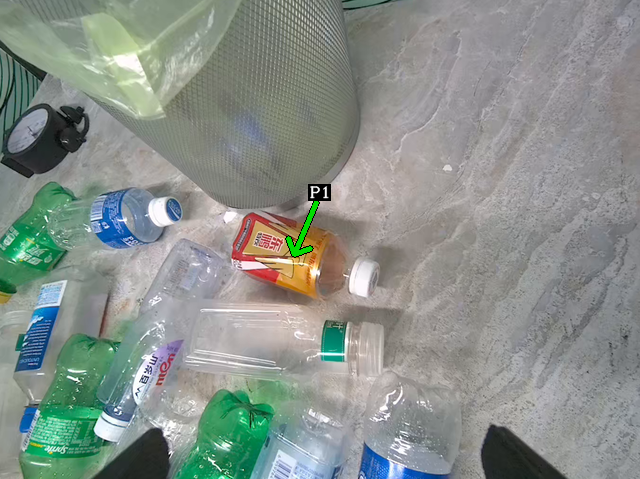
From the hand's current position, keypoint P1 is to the left.
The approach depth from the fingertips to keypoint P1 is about 7 inches.
